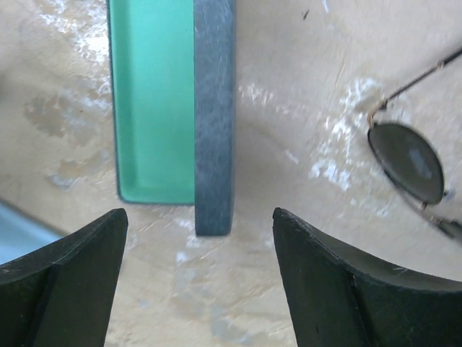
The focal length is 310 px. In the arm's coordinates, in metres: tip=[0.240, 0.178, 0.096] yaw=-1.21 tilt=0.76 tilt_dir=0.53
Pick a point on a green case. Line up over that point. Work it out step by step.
Green case: pixel (152, 101)
Where the gripper would land: (197, 233)
Gap right in the picture ≈ -0.043 m
Gap up in the picture ≈ 0.075 m
Picture right, in the arm's axes = (cos(yaw), sin(yaw)) = (cos(-1.21), sin(-1.21)) = (0.353, -0.936)
Picture up, in the arm's axes = (-sin(yaw), cos(yaw)) = (0.936, 0.353)
Move = gap right · picture right + gap up · picture up = -0.043 · (0.353, -0.936) + 0.075 · (0.936, 0.353) = (0.055, 0.067) m
Goal = tip + move = (0.240, 0.178) + (0.055, 0.067) = (0.295, 0.245) m
Length of the move = √(0.055² + 0.067²) = 0.087 m
Already lined up (within 0.02 m)? 0.087 ≥ 0.02, so no
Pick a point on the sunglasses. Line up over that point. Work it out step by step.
Sunglasses: pixel (407, 163)
Where the gripper would land: (197, 233)
Gap right in the picture ≈ 0.111 m
Gap up in the picture ≈ 0.033 m
Picture right, in the arm's axes = (cos(yaw), sin(yaw)) = (cos(-1.21), sin(-1.21)) = (0.353, -0.936)
Picture up, in the arm's axes = (-sin(yaw), cos(yaw)) = (0.936, 0.353)
Move = gap right · picture right + gap up · picture up = 0.111 · (0.353, -0.936) + 0.033 · (0.936, 0.353) = (0.070, -0.092) m
Goal = tip + move = (0.240, 0.178) + (0.070, -0.092) = (0.310, 0.086) m
Length of the move = √(0.070² + (-0.092)²) = 0.116 m
Already lined up (within 0.02 m)? 0.116 ≥ 0.02, so no
